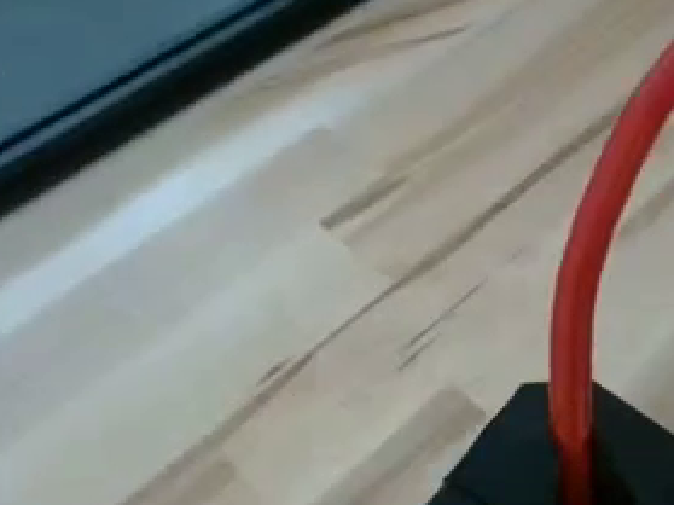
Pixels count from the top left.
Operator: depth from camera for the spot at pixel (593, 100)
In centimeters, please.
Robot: approx. 33.5 centimeters
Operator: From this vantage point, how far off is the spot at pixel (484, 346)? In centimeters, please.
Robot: approx. 26.7 centimeters
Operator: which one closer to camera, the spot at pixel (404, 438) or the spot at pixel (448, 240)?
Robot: the spot at pixel (404, 438)
